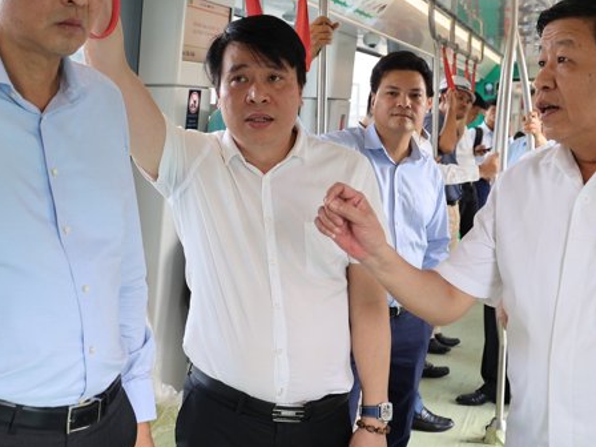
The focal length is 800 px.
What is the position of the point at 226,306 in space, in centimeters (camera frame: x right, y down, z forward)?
(-20, 23, 226)

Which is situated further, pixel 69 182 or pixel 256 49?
pixel 256 49

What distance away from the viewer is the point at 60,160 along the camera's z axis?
1636 mm

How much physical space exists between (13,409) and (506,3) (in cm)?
585

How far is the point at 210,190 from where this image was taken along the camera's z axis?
2.30 metres

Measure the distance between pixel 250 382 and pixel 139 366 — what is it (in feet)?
1.20

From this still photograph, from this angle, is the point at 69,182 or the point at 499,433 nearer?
the point at 69,182

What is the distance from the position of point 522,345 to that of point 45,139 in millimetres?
1158

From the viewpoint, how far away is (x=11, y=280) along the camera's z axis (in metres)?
1.55

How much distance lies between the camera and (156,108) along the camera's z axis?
7.42 feet

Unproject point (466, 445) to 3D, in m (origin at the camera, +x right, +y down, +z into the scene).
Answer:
(0.98, 1.29, 4.88)

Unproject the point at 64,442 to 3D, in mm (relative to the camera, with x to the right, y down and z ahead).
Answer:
(-464, 431, 1618)

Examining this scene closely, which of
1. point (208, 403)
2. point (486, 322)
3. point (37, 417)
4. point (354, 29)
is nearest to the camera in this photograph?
point (37, 417)

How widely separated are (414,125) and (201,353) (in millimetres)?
1877

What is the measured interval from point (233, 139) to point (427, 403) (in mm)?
3690

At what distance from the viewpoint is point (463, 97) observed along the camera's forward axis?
649 cm

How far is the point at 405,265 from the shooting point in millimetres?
1976

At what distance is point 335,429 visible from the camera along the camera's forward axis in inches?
91.4

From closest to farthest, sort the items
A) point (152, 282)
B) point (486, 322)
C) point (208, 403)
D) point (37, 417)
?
point (37, 417) < point (208, 403) < point (152, 282) < point (486, 322)

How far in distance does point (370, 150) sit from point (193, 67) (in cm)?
127

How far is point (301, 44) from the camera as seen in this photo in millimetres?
2383

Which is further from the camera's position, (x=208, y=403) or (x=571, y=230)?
(x=208, y=403)

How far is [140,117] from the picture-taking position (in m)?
2.20
